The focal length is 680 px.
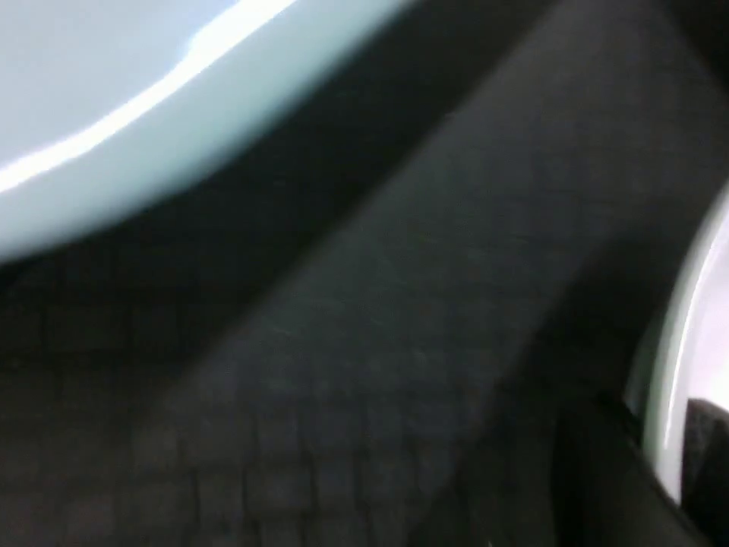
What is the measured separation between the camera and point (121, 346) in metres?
0.114

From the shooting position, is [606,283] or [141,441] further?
[606,283]

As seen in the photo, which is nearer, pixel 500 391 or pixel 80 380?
pixel 80 380

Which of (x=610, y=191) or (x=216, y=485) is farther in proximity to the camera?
(x=610, y=191)

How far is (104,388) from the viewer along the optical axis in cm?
11.2

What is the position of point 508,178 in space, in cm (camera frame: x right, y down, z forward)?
(3.1, -2.0, 14.7)

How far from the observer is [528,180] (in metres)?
0.148

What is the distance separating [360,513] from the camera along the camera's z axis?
127 millimetres

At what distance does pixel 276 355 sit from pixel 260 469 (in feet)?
0.066

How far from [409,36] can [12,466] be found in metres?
0.105

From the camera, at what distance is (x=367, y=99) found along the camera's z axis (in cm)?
13.5

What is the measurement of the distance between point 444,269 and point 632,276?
0.155 ft

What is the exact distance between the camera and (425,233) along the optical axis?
0.137 metres

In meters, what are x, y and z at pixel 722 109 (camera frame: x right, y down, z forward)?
(0.090, -0.041, 0.172)

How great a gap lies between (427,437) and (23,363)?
7.2 centimetres

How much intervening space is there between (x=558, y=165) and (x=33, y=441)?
116 millimetres

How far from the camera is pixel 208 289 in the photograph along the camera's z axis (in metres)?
0.120

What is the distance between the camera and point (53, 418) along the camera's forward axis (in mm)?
109

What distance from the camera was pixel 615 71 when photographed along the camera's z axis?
0.528 ft

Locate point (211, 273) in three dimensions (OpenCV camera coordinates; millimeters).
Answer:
(-27, 0, 120)

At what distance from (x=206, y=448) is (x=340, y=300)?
0.036 metres
